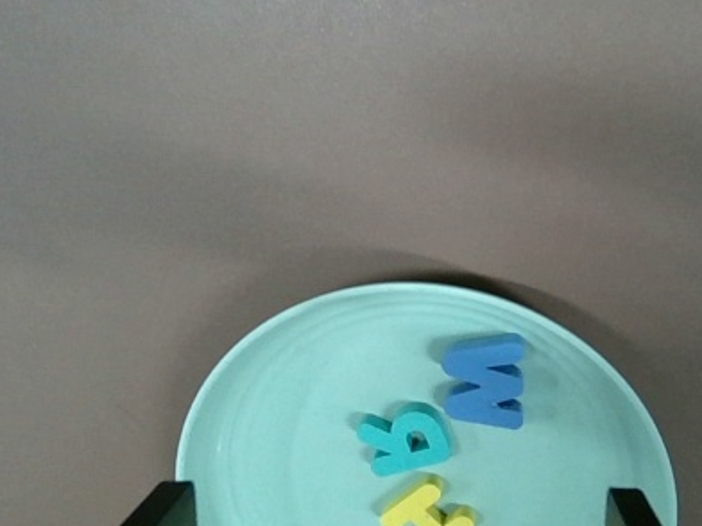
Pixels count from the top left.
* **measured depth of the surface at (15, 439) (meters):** 0.340
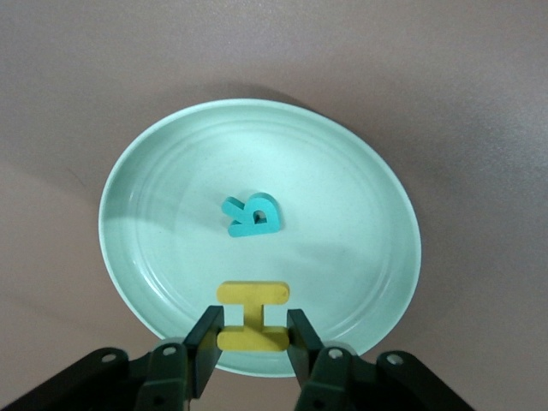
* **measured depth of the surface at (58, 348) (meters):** 0.304
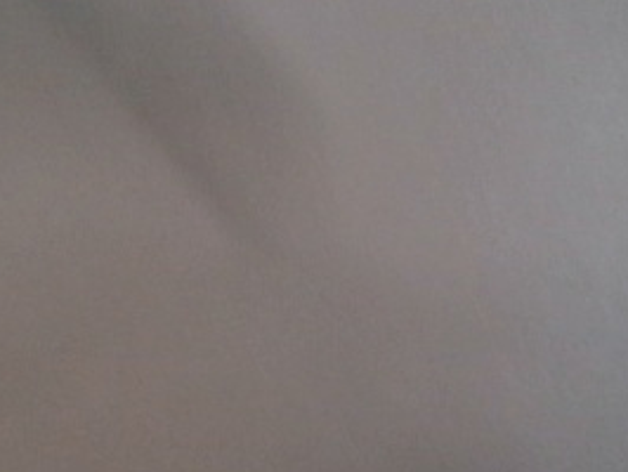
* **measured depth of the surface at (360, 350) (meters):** 0.315
